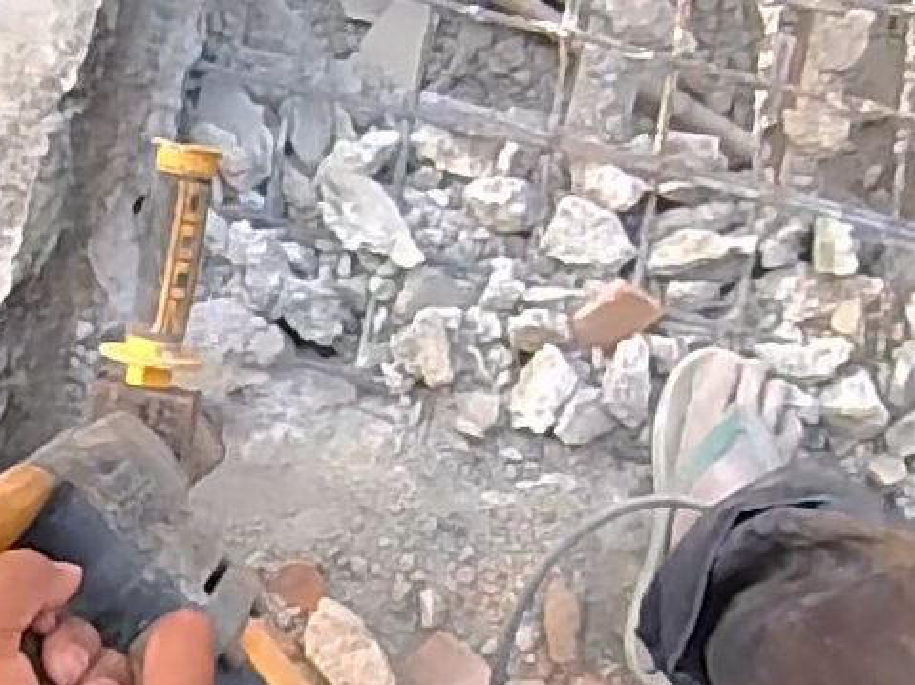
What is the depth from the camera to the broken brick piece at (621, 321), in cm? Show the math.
Opposite edges: (579, 349), (645, 290)
Real size parallel to the image plane: about 7.3 cm
Apparent size = sqrt((645 - 579)^2 + (349 - 290)^2) = 89 px
Focal length: about 1200 px
Distance = focal length * real size / apparent size = 1200 * 7.3 / 89 = 98.4 cm
